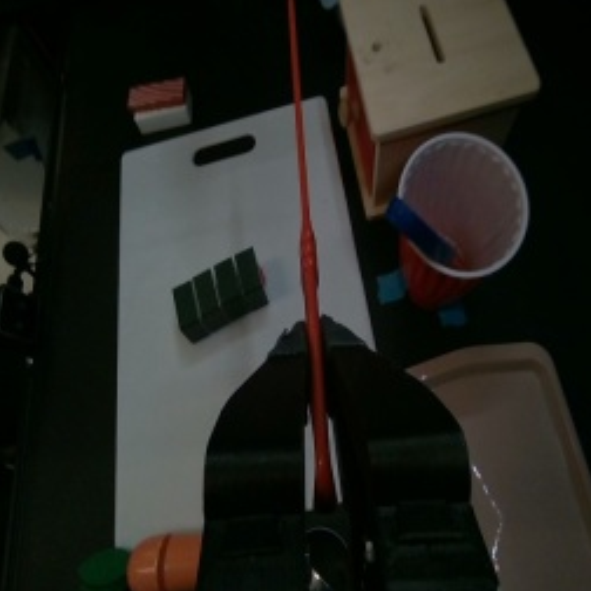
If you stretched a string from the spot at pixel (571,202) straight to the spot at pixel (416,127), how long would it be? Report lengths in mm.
About 206 millimeters, straight-line.
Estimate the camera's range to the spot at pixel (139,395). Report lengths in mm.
Roughly 371 millimeters from the viewpoint.
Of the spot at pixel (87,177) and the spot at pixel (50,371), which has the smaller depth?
The spot at pixel (50,371) is closer.
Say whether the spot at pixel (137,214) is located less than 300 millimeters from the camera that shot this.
No.
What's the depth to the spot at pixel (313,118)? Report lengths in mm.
It's roughly 443 millimeters from the lens.
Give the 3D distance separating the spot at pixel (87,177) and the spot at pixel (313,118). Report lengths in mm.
Estimated: 289 millimeters.
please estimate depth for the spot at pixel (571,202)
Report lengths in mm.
Somewhere near 371 millimeters.
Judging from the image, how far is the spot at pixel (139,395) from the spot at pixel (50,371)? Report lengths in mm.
Estimated: 108 millimeters.
